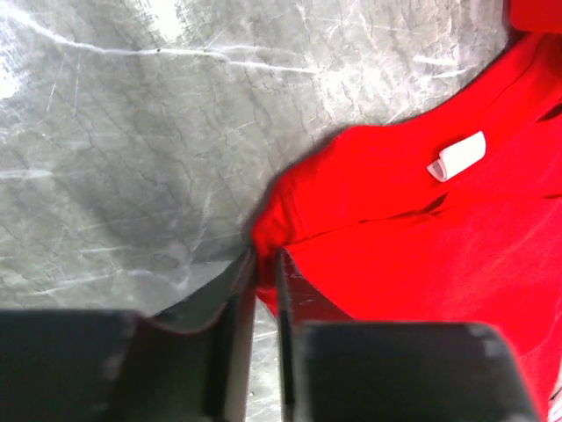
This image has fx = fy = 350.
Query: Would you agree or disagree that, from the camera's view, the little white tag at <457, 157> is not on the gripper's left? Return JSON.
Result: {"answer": "agree"}
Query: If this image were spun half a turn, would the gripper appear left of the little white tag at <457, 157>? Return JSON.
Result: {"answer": "no"}
